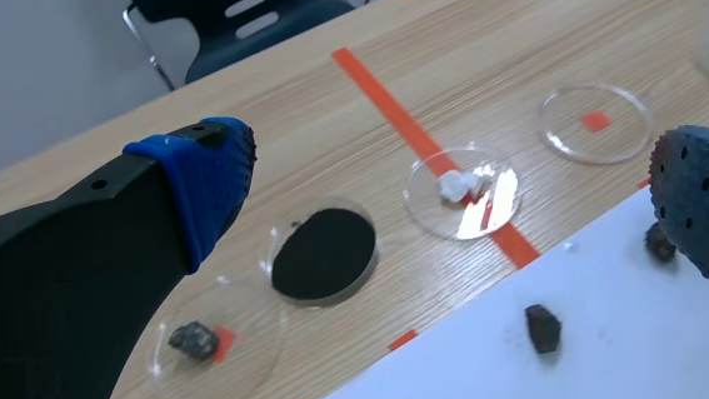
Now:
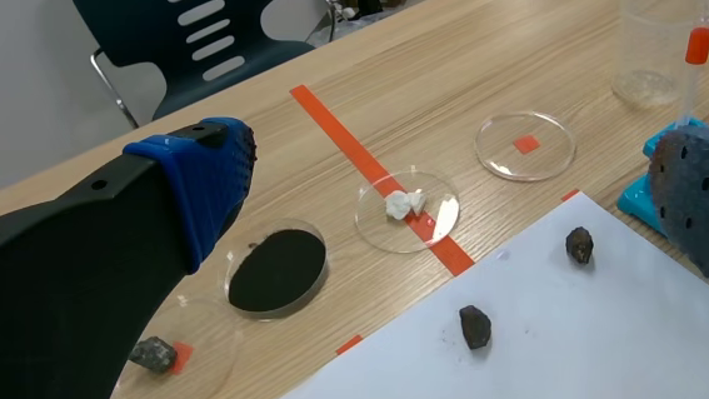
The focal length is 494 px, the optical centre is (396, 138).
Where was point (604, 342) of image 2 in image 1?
[691, 353]
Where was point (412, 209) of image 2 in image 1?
[469, 191]
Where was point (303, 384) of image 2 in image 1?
[353, 381]
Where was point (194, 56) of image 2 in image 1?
[227, 13]
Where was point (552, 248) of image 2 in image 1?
[628, 241]
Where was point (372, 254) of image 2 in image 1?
[425, 239]
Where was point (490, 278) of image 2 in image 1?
[558, 273]
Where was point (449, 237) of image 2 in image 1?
[511, 223]
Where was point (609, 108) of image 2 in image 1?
[690, 82]
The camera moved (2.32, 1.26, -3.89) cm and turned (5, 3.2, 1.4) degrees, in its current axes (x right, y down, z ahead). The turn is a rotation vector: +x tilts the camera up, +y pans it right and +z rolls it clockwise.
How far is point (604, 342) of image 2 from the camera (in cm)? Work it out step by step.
Same point in image 1: (691, 353)
Lens distortion: small
With the camera's turn undone = (691, 353) rotated by (-5, -3.2, -1.4) degrees = (672, 391)
Disparity in x = 672 - 604 = 68 px
Pixels from centre = 672 - 396 = 276 px
Depth = (focal length · move right - pixels from centre · move ahead) / disparity = (494 · 2.32 - 276 · (-3.89)) / 68 = (1146.08 - (-1073.64)) / 68 = 2219.72 / 68 = 32.6 cm
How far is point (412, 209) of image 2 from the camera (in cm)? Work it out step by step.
Same point in image 1: (469, 191)
Lens distortion: small
With the camera's turn undone = (469, 191) rotated by (-5, -3.2, -1.4) degrees = (444, 233)
Disparity in x = 444 - 412 = 32 px
Pixels from centre = 444 - 396 = 48 px
Depth = (focal length · move right - pixels from centre · move ahead) / disparity = (494 · 2.32 - 48 · (-3.89)) / 32 = (1146.08 - (-186.72)) / 32 = 1332.8 / 32 = 41.6 cm
